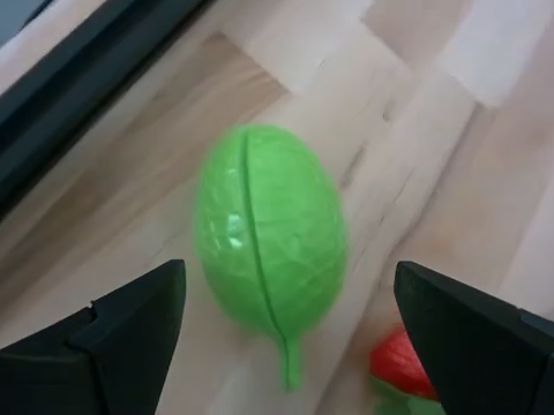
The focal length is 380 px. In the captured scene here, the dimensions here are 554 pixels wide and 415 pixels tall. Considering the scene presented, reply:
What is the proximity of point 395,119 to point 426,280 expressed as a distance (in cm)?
10.8

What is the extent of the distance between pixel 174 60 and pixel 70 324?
0.386ft

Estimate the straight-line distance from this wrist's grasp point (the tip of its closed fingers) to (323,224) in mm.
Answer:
18

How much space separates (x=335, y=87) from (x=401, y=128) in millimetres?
37

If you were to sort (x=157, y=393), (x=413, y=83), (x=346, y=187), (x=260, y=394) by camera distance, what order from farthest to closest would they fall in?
(x=413, y=83) → (x=346, y=187) → (x=260, y=394) → (x=157, y=393)

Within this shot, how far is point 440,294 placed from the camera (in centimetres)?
8.6

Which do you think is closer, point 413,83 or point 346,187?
point 346,187

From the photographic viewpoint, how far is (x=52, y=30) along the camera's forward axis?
13.5 cm

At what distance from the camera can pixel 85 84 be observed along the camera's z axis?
122 millimetres

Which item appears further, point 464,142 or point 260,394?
point 464,142

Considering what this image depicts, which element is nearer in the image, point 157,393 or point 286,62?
point 157,393

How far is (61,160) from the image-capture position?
13.1 cm

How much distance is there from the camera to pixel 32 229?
12.4cm

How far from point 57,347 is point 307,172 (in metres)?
0.080

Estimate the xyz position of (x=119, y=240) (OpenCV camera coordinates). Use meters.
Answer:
(-0.057, 0.012, 0.133)

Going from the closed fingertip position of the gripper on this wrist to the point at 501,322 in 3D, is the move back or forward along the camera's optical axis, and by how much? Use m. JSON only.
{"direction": "back", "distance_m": 0.039}

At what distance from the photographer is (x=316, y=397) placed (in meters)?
0.146

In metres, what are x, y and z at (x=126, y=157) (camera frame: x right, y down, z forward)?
(-0.057, -0.019, 0.138)

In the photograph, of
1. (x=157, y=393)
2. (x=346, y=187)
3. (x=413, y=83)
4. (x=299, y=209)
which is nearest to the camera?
(x=157, y=393)

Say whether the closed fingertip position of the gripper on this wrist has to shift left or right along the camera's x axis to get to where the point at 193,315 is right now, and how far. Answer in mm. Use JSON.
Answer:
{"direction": "left", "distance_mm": 36}

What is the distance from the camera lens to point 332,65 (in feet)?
0.570

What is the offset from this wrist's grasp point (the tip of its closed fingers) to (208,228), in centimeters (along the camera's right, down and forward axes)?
(-2.5, -1.4, 0.0)

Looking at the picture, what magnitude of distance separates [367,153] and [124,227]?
0.109m

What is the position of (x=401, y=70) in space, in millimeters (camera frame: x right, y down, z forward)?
(60, -67, 186)

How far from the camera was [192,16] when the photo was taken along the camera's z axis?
154mm

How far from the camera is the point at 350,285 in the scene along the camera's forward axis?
159 mm

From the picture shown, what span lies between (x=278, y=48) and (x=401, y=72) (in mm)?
63
